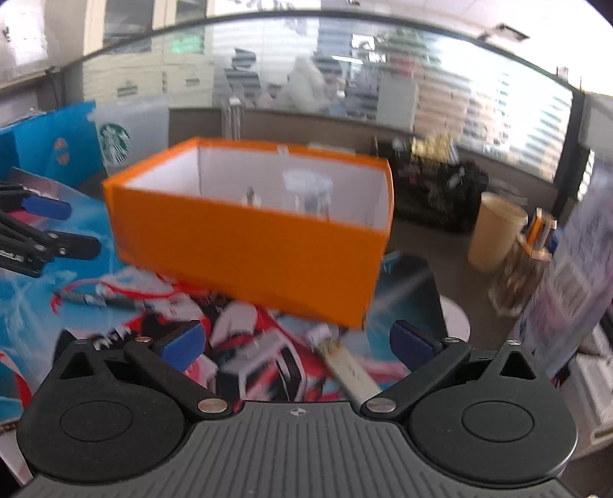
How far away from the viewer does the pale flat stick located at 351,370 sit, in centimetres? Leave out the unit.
21

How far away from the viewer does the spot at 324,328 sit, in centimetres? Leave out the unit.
24

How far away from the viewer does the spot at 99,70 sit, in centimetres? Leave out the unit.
58

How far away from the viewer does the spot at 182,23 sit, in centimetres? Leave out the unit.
46

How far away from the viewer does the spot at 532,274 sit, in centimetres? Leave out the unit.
24

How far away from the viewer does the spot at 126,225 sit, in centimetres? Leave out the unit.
27

